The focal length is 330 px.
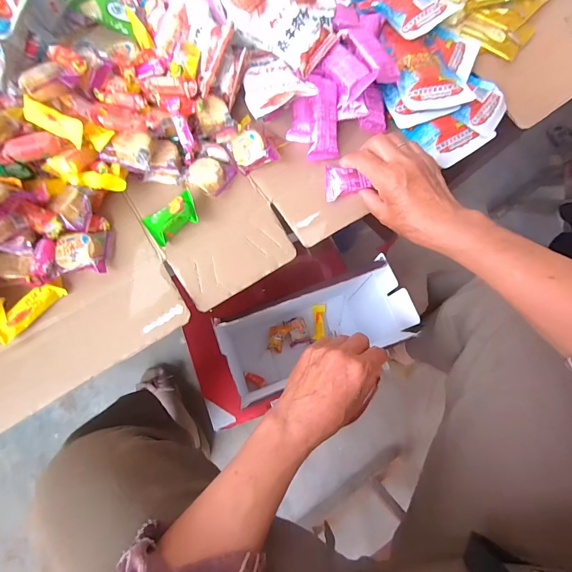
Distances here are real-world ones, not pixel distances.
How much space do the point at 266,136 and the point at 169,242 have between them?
17.4 cm

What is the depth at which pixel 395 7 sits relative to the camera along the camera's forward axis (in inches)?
18.59

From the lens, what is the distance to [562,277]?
0.902 ft

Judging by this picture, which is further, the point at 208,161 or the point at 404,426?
the point at 404,426

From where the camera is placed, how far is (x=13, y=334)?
0.319m

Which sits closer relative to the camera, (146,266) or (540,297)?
(540,297)

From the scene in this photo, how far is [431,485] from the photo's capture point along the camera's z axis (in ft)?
1.320

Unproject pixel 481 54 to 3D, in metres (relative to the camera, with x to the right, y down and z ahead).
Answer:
(0.298, -0.352, 0.498)

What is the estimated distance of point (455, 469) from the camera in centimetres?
39.3

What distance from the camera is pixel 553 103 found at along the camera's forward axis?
493 millimetres

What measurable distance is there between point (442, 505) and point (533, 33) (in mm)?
699

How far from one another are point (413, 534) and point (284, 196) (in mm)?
427

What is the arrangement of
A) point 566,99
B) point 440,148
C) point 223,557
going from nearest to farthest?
point 223,557 < point 440,148 < point 566,99

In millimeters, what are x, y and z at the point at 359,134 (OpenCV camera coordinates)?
(94, -195, 422)

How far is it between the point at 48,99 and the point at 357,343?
1.347 feet

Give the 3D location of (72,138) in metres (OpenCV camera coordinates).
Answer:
(-0.219, -0.151, 0.336)

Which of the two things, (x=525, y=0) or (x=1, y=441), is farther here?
(x=1, y=441)

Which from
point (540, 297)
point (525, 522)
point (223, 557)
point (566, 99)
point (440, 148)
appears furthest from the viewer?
point (566, 99)

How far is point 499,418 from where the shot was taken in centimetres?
36.4

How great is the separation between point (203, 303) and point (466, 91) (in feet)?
1.437

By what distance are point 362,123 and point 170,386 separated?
0.640 m

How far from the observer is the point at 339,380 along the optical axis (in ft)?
1.028

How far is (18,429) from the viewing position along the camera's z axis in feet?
2.278
